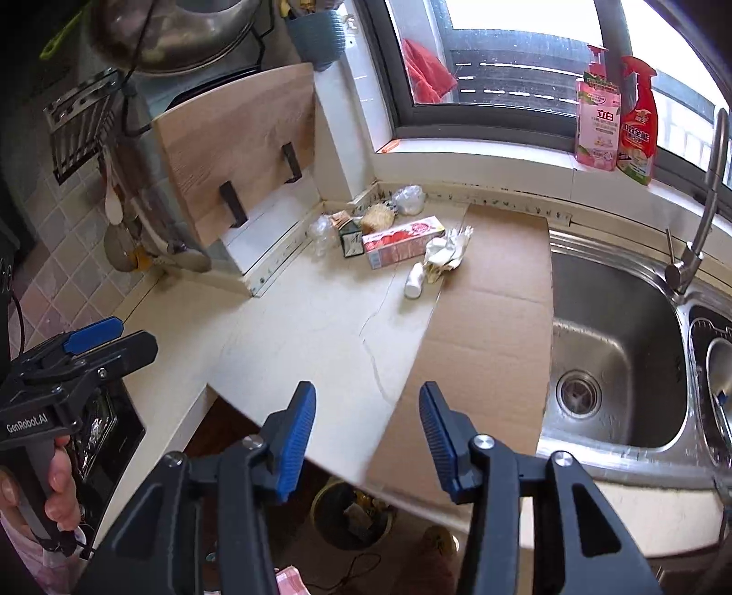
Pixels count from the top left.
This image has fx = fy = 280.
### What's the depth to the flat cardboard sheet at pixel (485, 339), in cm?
Roughly 31 centimeters.

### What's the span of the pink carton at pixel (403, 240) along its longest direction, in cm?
Roughly 13 centimeters.

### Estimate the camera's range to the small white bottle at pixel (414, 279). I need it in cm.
Roughly 38 centimeters.

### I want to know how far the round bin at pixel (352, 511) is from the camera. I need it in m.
Roughly 0.77 meters.

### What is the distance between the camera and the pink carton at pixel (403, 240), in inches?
Roughly 17 inches.

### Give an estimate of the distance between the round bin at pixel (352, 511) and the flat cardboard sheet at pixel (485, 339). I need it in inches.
Roughly 31 inches.

